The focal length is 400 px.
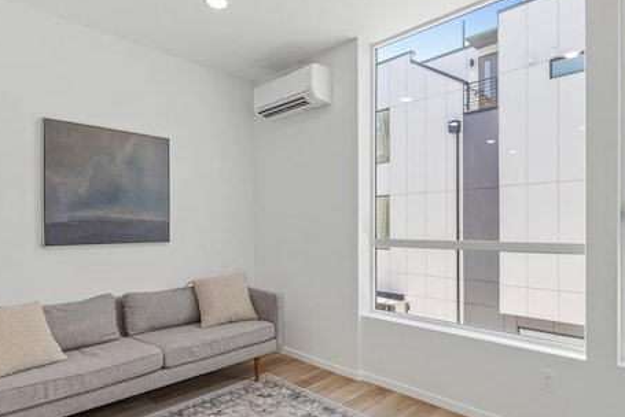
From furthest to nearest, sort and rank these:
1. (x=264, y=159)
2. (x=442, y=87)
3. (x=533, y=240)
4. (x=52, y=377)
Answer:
(x=264, y=159), (x=442, y=87), (x=533, y=240), (x=52, y=377)

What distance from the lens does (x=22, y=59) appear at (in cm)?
275

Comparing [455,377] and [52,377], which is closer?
[52,377]

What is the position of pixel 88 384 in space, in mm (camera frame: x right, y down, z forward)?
(-1268, 1003, 2178)

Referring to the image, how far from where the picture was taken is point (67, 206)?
9.35 feet

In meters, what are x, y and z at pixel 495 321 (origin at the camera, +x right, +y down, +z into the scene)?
(1.23, 0.77, 2.64)

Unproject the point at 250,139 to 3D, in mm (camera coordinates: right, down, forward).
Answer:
(-643, -709, 4150)

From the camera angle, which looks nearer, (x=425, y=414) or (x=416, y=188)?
(x=425, y=414)

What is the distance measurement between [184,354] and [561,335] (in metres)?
2.39

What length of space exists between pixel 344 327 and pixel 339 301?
219 millimetres

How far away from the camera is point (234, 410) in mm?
2593

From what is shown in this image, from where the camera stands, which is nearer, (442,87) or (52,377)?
(52,377)

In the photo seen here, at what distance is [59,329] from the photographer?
8.28 feet

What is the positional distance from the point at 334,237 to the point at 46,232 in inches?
84.7

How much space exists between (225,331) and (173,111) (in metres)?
1.97

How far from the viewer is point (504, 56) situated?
2693mm

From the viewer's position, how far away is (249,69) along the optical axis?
12.7 feet

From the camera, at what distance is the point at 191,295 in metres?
3.29

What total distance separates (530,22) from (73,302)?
3617 mm

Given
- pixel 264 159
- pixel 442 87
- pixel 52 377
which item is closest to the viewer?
pixel 52 377

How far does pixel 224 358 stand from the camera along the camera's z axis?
286 cm

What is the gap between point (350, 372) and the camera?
10.5 ft

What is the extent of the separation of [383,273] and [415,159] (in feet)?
3.16
